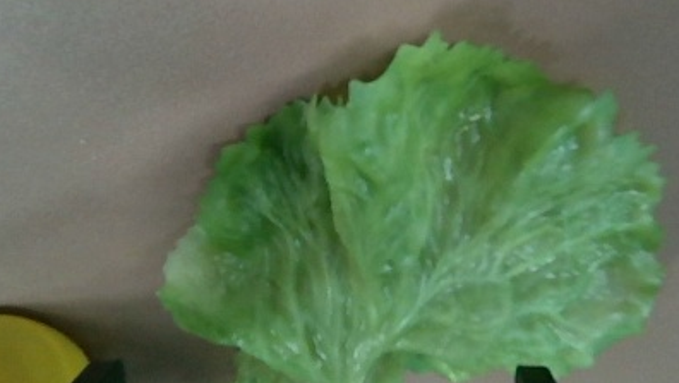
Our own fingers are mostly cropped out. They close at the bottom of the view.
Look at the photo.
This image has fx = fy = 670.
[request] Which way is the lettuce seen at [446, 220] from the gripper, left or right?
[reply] right
